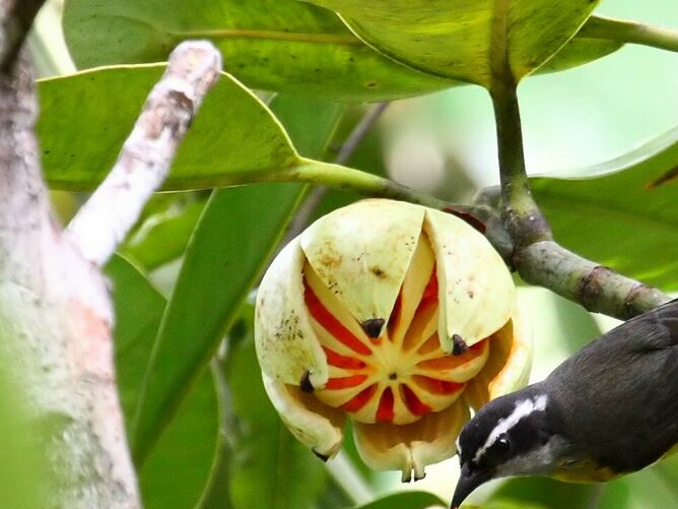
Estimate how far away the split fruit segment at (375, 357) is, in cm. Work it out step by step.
Edges: (402, 202), (403, 481)
Physical span ≈ 6.2 cm
Span in the image = √((403 - 402)² + (481 - 202)²) = 279 px
Focal length ≈ 16470 px
Distance = focal length × physical span / span in the image = 16470 × 6.2 / 279 = 366.0 cm
